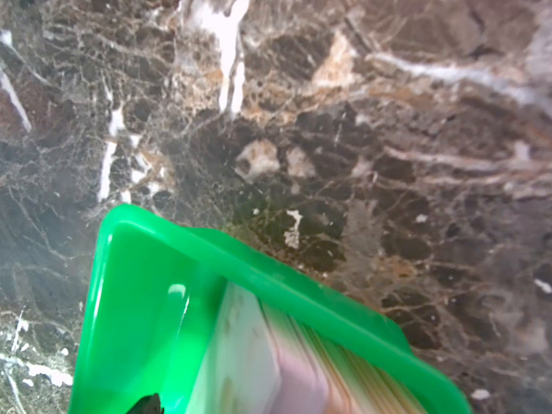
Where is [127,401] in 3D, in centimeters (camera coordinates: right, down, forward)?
(-5.7, 7.0, 10.9)

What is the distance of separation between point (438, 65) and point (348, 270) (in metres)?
0.060

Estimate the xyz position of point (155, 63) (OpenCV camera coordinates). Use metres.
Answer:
(-0.047, -0.051, 0.122)

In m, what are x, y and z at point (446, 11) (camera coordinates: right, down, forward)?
(0.045, -0.048, 0.087)

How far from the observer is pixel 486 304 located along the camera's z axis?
0.086m

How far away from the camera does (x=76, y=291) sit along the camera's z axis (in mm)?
147

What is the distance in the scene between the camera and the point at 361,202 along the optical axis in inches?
3.80

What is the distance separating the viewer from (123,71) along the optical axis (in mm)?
128

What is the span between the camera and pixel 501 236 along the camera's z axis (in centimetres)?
8.4

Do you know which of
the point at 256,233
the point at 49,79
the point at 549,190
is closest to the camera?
the point at 549,190

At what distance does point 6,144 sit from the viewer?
6.24 inches

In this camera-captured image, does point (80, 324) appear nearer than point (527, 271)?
No

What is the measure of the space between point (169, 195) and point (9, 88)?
0.353ft

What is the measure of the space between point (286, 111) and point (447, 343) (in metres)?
0.085

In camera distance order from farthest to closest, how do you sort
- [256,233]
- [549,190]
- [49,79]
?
[49,79], [256,233], [549,190]

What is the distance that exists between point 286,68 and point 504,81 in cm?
6.0

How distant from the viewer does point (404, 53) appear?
91 millimetres

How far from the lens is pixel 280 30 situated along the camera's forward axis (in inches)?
4.07

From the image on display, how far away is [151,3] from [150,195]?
0.221ft

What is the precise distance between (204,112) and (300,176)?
43 mm

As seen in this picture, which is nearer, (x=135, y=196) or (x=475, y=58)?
(x=475, y=58)

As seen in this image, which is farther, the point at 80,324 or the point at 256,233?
the point at 80,324

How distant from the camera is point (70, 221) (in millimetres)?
145
